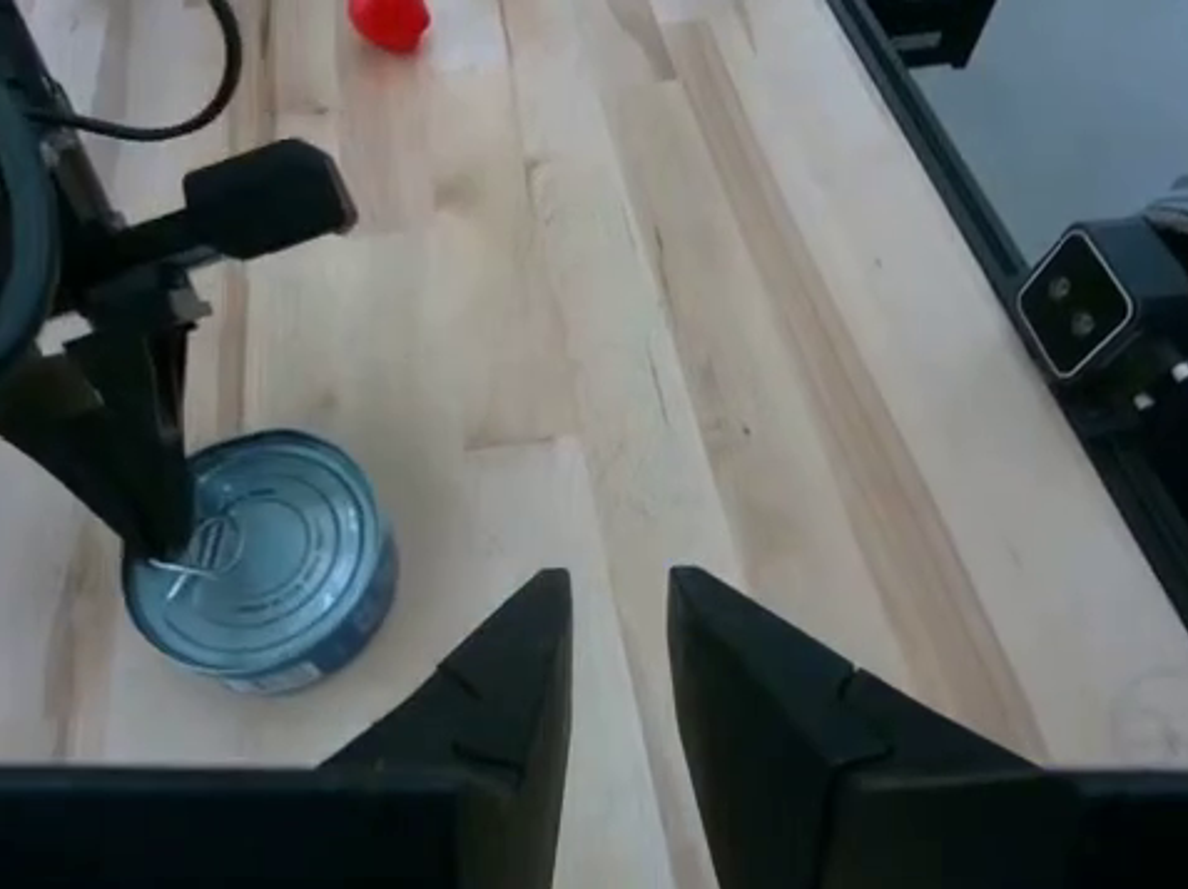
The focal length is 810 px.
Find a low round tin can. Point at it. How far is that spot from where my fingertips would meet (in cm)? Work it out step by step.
Where the fingertips would meet: at (624, 597), depth ≈ 11.0 cm
Low round tin can: at (262, 608), depth ≈ 25.4 cm
Ahead = object depth - fingertip depth = 25.4 - 11.0 = 14.4 cm
Right of the fingertips ≈ -10.1 cm
Down from the fingertips ≈ 2.9 cm
Total distance = √(ahead² + right² + down²) = √(14.4² + (-10.1)² + 2.9²) = 17.8 cm
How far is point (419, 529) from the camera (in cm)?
29.6
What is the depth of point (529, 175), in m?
0.39
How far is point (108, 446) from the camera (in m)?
0.24
